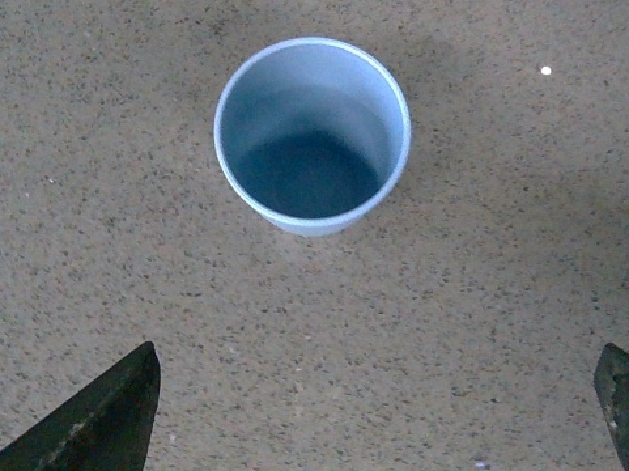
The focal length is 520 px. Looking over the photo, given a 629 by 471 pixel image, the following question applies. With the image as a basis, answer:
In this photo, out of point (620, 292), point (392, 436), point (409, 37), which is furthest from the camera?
point (409, 37)

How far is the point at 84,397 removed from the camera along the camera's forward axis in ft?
0.264

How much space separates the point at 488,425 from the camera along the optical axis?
0.286 metres

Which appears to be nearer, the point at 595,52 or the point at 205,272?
the point at 205,272

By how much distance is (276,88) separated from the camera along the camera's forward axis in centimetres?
24.2

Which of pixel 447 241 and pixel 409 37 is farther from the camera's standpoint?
pixel 409 37

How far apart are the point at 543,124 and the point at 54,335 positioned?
31.6cm

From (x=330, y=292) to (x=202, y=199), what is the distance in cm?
9.2

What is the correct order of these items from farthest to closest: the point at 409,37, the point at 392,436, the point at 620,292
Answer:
the point at 409,37 → the point at 620,292 → the point at 392,436

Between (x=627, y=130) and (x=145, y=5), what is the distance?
312 mm

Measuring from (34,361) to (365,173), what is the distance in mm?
212

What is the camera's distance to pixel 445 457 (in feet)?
0.927

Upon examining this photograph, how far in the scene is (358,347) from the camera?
0.966 feet

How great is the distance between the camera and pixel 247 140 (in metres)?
0.249

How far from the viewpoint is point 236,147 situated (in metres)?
0.232

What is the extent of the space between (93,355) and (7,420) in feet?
0.186

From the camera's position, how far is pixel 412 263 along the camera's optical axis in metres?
0.305

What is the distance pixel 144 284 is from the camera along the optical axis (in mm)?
298

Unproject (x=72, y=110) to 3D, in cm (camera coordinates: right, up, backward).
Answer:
(-14.5, 7.5, -31.6)

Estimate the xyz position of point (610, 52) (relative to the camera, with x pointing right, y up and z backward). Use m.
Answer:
(0.191, 0.118, -0.335)

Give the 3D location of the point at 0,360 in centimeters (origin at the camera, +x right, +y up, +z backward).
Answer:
(-17.4, -6.9, -28.8)

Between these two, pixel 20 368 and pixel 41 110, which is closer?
pixel 20 368

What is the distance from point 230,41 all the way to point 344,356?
204 mm
